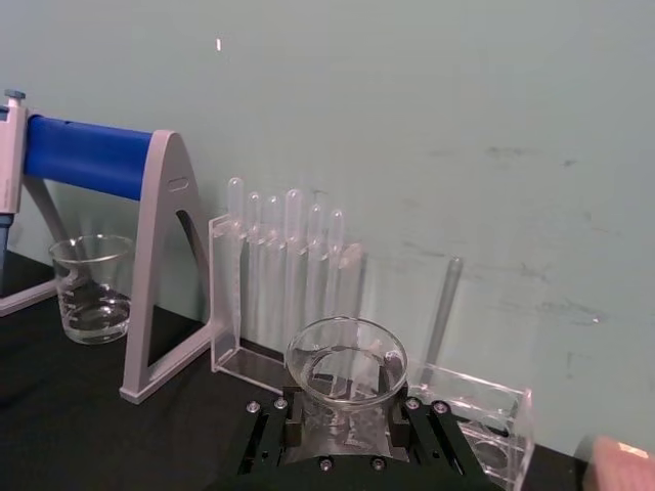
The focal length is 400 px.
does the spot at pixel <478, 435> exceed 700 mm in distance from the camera No
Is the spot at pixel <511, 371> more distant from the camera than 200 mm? Yes
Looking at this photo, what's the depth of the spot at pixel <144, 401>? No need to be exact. Roughly 422 mm
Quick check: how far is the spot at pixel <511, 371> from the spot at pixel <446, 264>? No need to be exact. Roughly 127 mm
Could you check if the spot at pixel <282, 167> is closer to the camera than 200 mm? No
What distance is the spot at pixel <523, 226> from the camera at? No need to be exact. Roughly 354 mm
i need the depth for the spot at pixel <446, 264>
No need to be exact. Roughly 395 mm
